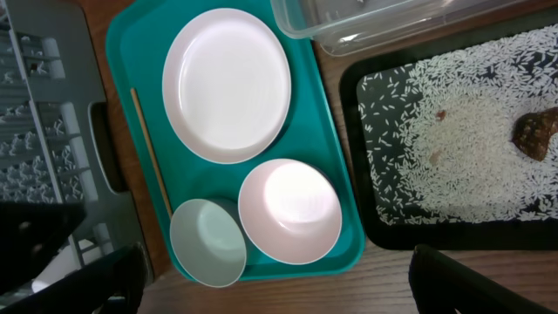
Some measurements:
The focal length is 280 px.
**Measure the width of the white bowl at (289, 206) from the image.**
My estimate is 123 mm.

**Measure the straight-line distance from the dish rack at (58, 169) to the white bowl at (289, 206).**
Just about 327 mm.

